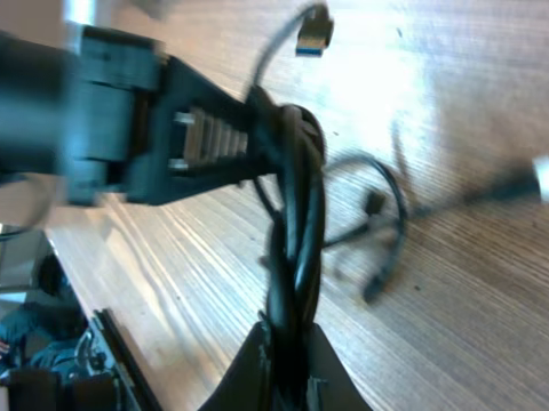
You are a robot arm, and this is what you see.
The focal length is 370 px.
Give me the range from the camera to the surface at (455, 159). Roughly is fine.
Its depth is about 24 cm.
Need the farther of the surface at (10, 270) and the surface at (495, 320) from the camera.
That would be the surface at (10, 270).
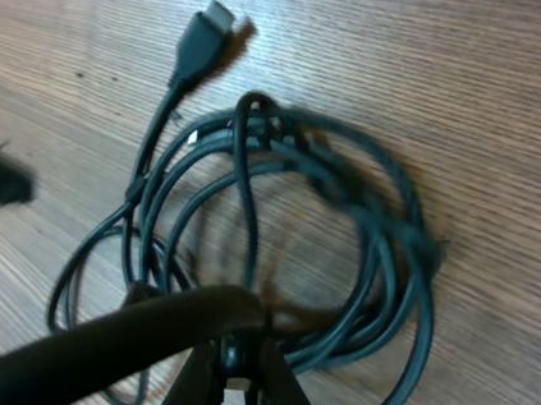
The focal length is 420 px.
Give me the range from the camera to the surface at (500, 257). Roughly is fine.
Its depth is about 16 cm.
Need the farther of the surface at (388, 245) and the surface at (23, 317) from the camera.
That would be the surface at (23, 317).
